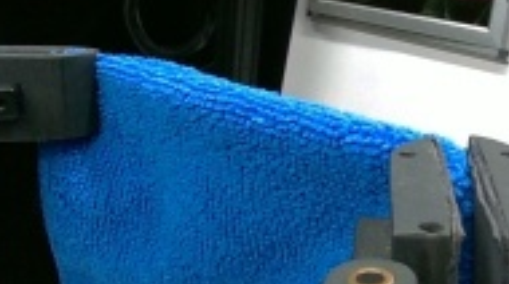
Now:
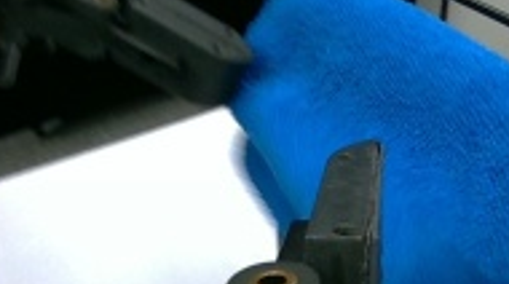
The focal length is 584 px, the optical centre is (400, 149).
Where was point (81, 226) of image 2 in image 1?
out of view
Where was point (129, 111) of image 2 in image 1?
out of view
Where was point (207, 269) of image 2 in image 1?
out of view
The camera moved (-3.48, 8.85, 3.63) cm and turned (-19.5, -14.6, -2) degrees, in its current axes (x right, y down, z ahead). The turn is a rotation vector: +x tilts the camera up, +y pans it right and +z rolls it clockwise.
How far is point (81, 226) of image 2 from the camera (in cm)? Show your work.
In image 1: out of view, so can't triangulate
Depth ≈ 47.2 cm
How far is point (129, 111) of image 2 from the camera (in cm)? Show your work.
In image 1: out of view, so can't triangulate
Depth ≈ 164.5 cm
